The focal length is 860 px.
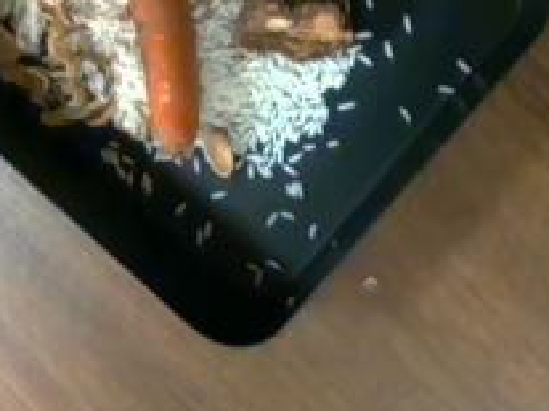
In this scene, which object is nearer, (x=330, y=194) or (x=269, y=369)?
(x=330, y=194)

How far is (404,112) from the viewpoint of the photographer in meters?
0.336

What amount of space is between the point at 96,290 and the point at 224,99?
0.356ft

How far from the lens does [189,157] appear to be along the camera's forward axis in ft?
1.185

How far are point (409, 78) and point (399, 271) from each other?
78mm

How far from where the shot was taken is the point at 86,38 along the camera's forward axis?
35.2cm

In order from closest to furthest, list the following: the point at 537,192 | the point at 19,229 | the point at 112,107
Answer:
the point at 537,192, the point at 112,107, the point at 19,229

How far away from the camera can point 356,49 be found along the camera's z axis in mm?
335

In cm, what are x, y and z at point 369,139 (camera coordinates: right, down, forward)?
(3.8, -2.6, 34.1)

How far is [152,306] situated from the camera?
0.384m

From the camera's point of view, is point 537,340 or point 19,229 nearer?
point 537,340

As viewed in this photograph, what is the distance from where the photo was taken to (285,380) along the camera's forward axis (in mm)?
374

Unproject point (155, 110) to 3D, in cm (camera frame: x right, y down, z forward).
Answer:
(-4.7, -3.8, 34.2)

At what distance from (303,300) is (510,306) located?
8.2 centimetres

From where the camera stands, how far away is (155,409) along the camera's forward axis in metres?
0.393

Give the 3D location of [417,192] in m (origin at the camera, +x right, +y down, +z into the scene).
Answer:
(0.057, -0.005, 0.342)

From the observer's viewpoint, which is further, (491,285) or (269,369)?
(269,369)

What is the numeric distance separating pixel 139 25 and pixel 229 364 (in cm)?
15.0

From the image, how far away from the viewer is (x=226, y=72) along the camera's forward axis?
344 mm

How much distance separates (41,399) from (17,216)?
8.8 centimetres

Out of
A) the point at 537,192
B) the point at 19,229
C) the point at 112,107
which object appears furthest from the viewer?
the point at 19,229

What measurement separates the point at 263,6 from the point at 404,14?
5.5cm

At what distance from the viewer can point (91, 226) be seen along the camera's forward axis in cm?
34.7
